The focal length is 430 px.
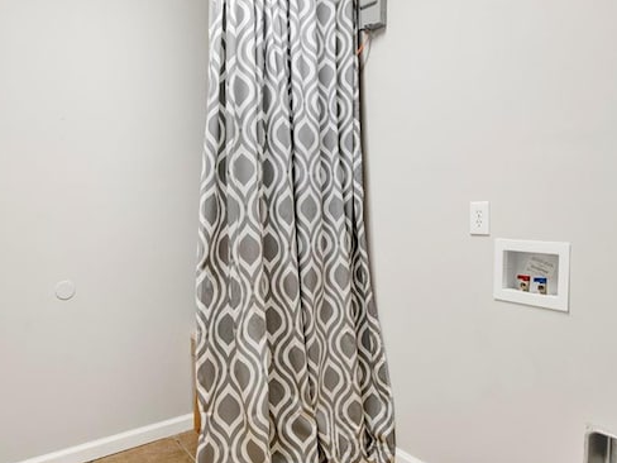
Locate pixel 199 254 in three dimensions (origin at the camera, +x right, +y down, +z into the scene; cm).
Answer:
(-40, 8, 154)

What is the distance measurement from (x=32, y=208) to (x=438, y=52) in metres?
1.61

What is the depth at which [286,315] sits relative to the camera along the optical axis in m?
1.63

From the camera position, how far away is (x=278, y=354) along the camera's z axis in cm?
163

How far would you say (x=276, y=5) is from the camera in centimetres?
159

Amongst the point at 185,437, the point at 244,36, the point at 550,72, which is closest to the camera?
the point at 550,72

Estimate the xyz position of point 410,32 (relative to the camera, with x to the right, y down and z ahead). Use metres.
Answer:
(0.38, -0.75, 1.62)

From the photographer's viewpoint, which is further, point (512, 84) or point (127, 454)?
point (127, 454)

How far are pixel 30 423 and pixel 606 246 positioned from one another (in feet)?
6.66

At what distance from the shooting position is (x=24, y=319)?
62.5 inches

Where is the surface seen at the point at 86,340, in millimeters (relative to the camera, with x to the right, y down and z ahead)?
(-910, 447, 1732)

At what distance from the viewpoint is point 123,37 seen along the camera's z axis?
1.75 m

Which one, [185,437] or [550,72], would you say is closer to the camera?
[550,72]

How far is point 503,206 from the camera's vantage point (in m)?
1.39

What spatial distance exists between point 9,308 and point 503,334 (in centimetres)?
174

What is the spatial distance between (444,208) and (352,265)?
0.44 m

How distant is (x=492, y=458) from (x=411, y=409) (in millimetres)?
322

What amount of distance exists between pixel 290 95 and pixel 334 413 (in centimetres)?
126

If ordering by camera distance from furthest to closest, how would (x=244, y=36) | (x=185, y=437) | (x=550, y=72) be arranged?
(x=185, y=437), (x=244, y=36), (x=550, y=72)

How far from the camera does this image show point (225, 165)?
1570 mm

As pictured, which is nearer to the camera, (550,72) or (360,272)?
(550,72)

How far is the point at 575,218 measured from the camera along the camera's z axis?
4.05ft

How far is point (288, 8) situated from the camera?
1.64 m
